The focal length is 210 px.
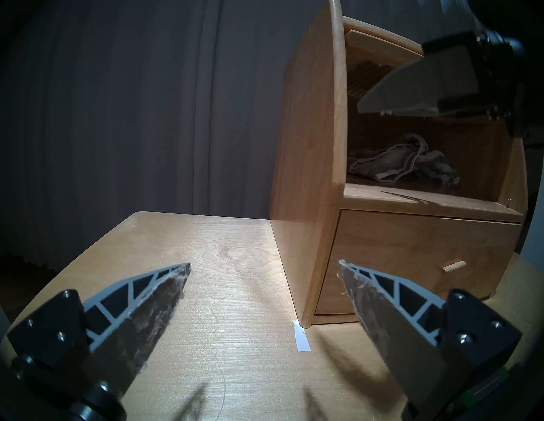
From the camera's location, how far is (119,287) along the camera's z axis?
0.067 m

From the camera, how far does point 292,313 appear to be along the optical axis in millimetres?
267

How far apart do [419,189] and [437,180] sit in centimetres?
17.7

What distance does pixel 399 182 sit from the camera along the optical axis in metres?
0.326

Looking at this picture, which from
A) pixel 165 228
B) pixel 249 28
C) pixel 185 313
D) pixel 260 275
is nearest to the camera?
pixel 185 313

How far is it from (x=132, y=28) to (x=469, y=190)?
141.3cm

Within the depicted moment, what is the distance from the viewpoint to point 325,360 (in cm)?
20.4

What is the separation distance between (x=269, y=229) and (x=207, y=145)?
635 millimetres

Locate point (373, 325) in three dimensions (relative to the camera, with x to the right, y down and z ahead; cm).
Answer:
(4.1, 4.6, 7.5)

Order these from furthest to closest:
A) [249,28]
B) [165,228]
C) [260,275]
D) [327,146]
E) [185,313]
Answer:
[249,28], [165,228], [260,275], [185,313], [327,146]

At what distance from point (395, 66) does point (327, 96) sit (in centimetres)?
10.5

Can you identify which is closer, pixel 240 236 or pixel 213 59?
pixel 240 236

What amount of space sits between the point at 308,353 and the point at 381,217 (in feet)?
0.549

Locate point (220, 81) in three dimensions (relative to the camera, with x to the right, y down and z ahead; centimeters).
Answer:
(-21.6, -57.8, 88.5)

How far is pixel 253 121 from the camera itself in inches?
37.16

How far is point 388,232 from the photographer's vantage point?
8.25 inches

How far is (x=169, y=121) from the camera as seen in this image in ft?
2.974

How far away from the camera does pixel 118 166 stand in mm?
942

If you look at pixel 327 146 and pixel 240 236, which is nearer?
pixel 327 146

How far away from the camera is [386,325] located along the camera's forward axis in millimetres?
68

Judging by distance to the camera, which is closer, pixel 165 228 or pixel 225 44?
pixel 165 228

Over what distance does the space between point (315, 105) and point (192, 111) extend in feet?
2.754

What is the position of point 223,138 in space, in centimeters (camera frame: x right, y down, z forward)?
(-21.1, -33.1, 95.2)
